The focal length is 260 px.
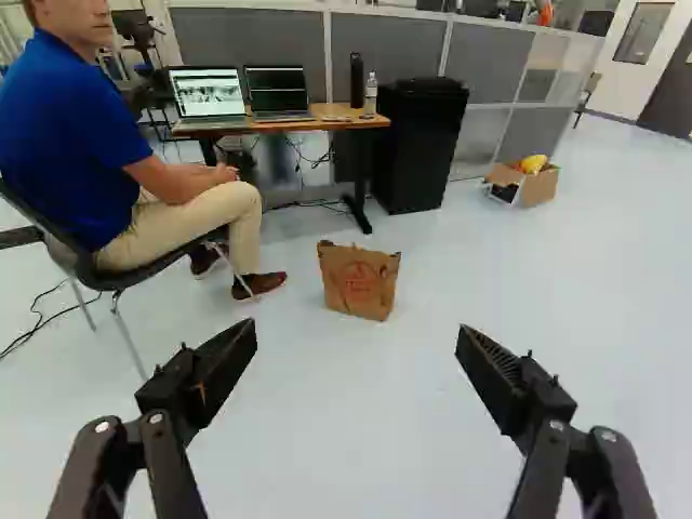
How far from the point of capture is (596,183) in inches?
101.76

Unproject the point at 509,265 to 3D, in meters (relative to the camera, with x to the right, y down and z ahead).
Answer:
(0.941, -0.032, 1.574)

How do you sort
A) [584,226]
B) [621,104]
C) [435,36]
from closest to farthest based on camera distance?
1. [435,36]
2. [584,226]
3. [621,104]

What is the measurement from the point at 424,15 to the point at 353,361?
2.02 meters

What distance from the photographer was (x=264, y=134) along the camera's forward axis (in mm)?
1693

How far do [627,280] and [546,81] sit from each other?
1.82 m

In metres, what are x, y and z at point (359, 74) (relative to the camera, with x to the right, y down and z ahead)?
(0.022, -1.070, 1.398)

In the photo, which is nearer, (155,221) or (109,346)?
(155,221)

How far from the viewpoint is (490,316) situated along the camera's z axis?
4.178 ft

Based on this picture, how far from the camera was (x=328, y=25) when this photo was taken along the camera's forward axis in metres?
1.39

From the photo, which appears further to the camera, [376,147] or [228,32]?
[376,147]

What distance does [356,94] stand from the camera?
145.7 cm

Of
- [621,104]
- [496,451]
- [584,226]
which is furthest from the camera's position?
[621,104]

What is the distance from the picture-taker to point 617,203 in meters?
2.24

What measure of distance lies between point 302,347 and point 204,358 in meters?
1.04

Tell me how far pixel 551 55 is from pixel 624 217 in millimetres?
1442

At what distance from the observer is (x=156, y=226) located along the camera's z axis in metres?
0.86

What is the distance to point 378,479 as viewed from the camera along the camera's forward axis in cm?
76.8

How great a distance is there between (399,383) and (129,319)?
1.25 meters

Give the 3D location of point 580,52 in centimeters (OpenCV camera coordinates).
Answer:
(189.8, -184.6, 209.3)

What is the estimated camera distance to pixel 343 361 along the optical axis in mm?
1072

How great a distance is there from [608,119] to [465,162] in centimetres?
573.4

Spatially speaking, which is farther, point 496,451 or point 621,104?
point 621,104
